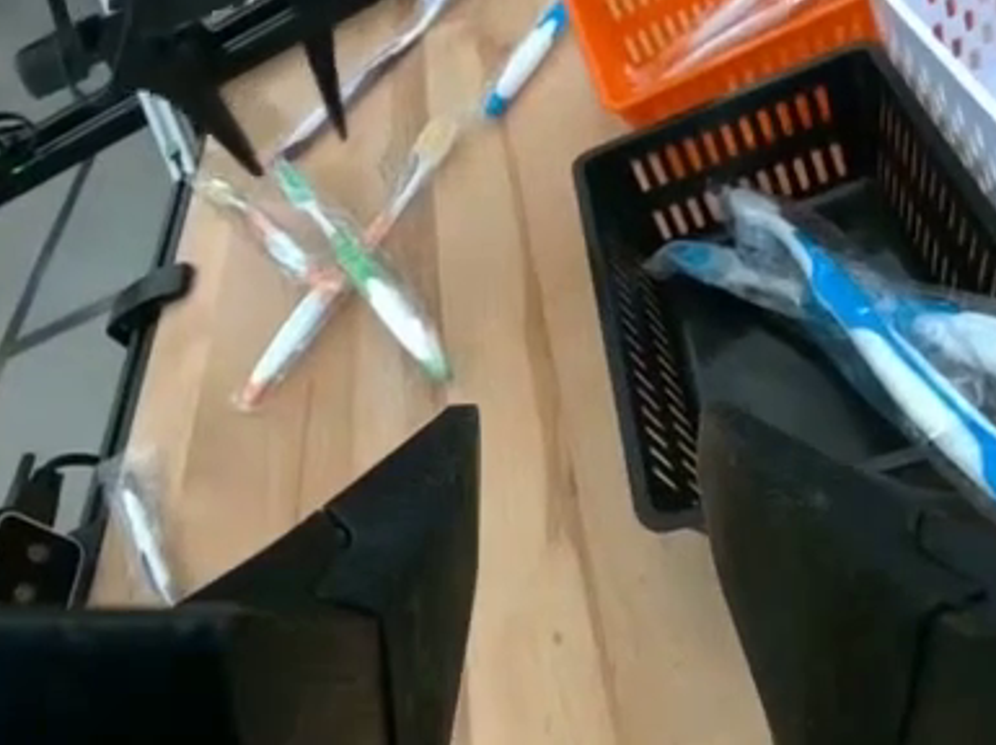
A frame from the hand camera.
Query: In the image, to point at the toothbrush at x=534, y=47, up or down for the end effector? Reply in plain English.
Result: In the gripper's camera frame, the direction toward the toothbrush at x=534, y=47 is up.
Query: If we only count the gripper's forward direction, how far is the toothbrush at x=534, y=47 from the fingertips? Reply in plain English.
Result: The remaining forward travel before the fingers are even with the toothbrush at x=534, y=47 is 15.2 inches.
